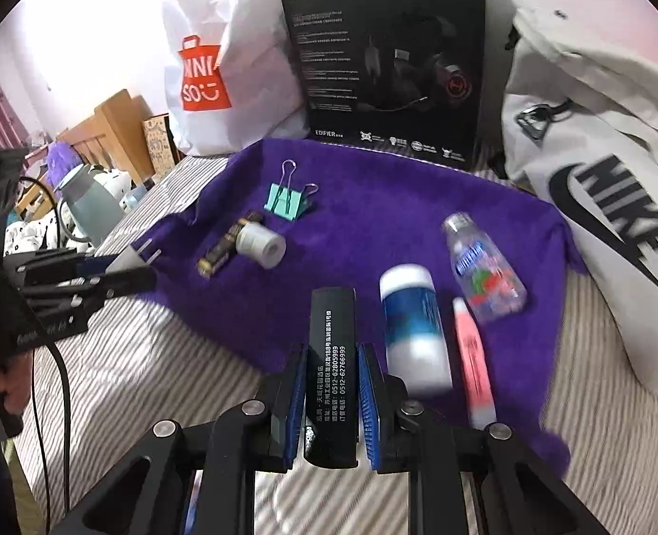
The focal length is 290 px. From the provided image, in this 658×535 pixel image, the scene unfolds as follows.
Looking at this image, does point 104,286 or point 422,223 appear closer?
point 104,286

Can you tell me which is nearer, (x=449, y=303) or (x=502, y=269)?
(x=502, y=269)

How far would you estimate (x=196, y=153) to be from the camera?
0.397 meters

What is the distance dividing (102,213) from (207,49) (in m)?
0.518

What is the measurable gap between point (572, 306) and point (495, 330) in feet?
0.270

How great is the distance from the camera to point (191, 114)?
1.040ft

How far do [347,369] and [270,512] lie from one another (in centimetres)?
12.0

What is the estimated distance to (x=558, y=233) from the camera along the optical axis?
175 mm

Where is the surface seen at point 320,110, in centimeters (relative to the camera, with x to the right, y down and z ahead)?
(-1.1, -19.3, 32.3)

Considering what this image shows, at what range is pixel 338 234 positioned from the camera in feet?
0.821

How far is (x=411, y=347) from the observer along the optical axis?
147 mm

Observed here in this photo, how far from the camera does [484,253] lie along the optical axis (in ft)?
0.568

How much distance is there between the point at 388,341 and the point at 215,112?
0.324m

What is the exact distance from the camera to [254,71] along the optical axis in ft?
0.884

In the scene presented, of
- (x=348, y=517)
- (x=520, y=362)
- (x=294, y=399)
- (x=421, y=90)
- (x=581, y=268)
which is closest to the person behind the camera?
(x=294, y=399)

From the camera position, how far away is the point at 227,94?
278mm

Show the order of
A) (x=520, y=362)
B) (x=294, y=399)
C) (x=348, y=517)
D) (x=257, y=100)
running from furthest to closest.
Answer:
(x=257, y=100) > (x=520, y=362) > (x=348, y=517) > (x=294, y=399)

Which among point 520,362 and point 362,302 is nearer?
point 520,362

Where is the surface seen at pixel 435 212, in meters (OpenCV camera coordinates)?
(0.095, -0.050, 0.246)

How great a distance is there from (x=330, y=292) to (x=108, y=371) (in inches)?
9.53

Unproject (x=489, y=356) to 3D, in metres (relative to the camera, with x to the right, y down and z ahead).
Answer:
(0.106, 0.058, 0.165)

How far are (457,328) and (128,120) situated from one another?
925 mm

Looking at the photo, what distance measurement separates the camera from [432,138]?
0.279 m
